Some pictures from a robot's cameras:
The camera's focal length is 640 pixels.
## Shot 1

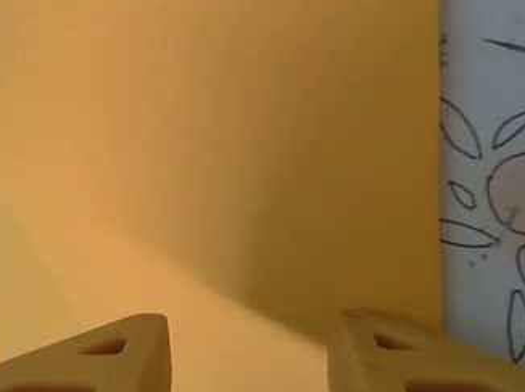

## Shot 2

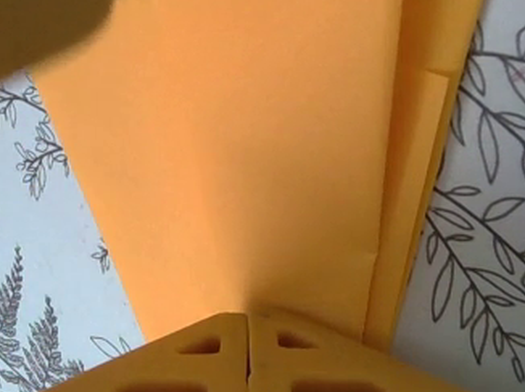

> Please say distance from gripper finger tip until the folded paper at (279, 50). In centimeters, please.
It measures 4.5 centimeters.
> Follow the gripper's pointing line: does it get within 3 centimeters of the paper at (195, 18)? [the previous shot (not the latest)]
no
